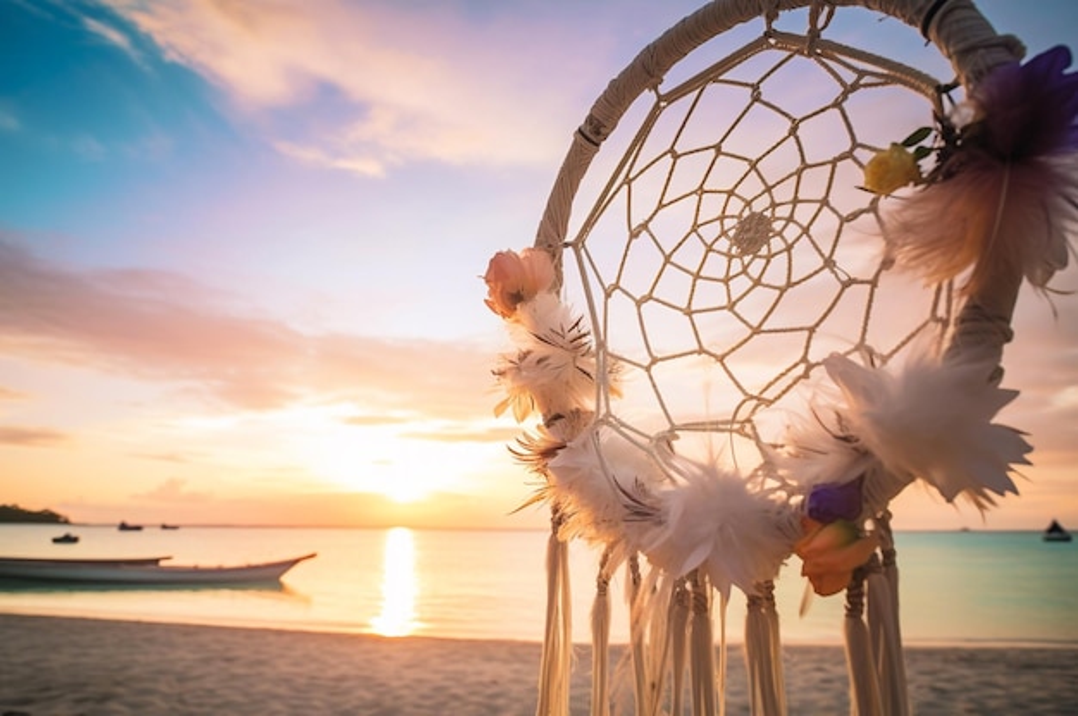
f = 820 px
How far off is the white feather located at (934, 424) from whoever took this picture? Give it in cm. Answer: 47.5 centimeters.
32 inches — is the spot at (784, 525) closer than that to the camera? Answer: Yes.
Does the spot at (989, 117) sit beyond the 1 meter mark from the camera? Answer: No.
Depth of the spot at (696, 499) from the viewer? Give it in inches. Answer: 23.2 inches.
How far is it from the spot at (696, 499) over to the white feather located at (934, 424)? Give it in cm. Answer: 17.4 centimeters.
